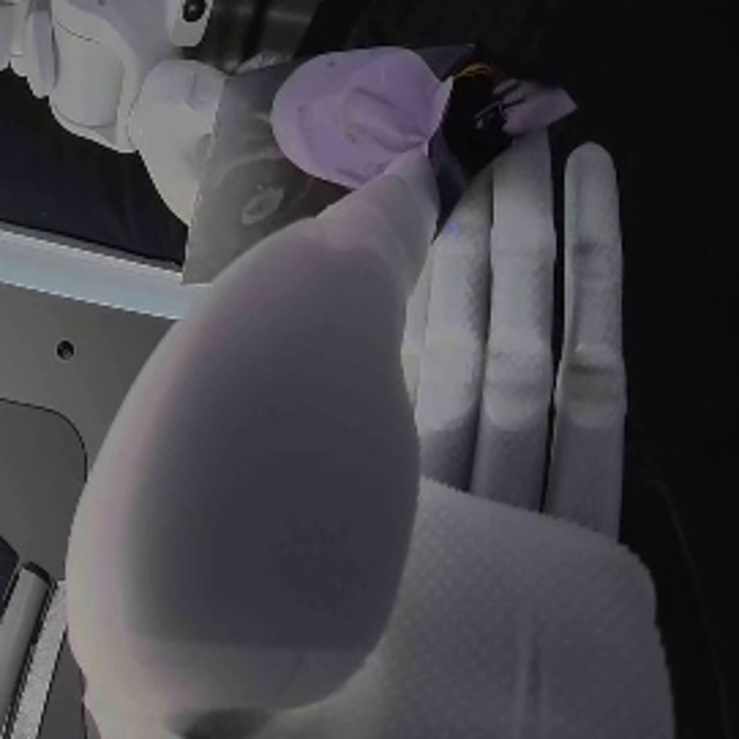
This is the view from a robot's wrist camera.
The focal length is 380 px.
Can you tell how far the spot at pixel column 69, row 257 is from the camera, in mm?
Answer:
Around 1248 mm.
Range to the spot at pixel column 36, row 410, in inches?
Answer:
Around 39.9 in.
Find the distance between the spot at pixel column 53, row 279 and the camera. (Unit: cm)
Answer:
Around 118.0 cm.
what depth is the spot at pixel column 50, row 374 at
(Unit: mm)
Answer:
Around 1086 mm.
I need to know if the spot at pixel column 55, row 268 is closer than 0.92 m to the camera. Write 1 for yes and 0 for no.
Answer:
0
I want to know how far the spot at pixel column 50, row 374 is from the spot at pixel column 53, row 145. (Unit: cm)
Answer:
Around 69.7 cm.
